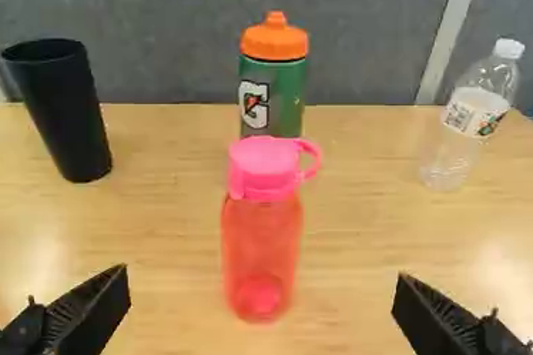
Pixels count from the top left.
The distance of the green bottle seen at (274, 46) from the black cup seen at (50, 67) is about 9.6 inches.
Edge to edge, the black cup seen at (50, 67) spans 3.2 inches.
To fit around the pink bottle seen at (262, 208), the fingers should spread 2.3 inches.
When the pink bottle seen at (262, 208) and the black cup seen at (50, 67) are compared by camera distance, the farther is the black cup.
